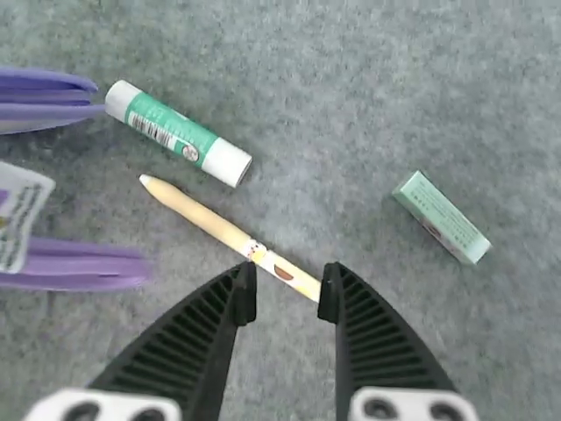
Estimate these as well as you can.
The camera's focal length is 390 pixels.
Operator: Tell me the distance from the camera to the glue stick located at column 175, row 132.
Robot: ~21.4 cm
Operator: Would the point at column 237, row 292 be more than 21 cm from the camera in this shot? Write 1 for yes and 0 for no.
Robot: 0
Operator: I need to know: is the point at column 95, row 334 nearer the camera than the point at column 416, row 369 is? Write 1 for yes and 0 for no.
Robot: 0
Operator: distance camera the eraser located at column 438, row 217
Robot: ~22.9 cm
